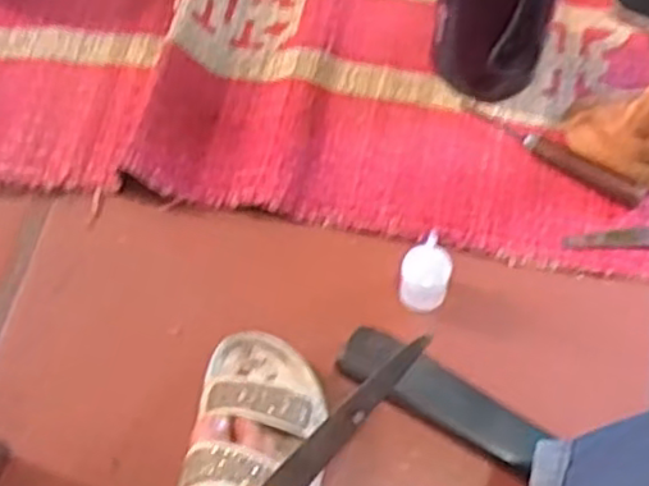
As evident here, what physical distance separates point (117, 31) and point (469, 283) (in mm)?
400

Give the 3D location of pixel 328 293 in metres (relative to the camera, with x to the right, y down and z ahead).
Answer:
(0.004, 0.040, 0.643)

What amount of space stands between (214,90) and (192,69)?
0.026 meters

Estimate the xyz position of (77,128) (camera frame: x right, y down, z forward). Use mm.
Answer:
(-209, -98, 714)

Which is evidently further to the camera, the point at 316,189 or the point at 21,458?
the point at 316,189

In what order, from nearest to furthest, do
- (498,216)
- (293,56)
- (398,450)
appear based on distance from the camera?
(398,450), (498,216), (293,56)

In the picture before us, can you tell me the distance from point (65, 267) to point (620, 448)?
0.448 metres

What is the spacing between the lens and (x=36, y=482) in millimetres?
596

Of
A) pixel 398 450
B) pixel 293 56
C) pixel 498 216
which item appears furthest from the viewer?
pixel 293 56

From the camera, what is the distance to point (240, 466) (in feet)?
1.715

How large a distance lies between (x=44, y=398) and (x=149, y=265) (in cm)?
12.7

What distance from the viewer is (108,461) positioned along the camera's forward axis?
60.3cm

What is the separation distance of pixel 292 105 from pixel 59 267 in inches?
9.29

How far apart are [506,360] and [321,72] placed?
0.987 feet

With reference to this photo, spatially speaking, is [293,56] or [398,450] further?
[293,56]

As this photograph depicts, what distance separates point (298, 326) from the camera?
62.9cm

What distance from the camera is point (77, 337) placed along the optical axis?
0.641 m

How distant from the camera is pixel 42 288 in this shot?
0.665 metres

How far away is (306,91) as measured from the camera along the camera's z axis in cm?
72.5

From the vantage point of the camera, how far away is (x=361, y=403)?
0.421 metres

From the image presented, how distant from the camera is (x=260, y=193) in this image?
670 millimetres

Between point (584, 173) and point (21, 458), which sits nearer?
point (21, 458)

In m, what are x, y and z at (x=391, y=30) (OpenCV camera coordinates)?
(0.063, -0.198, 0.756)
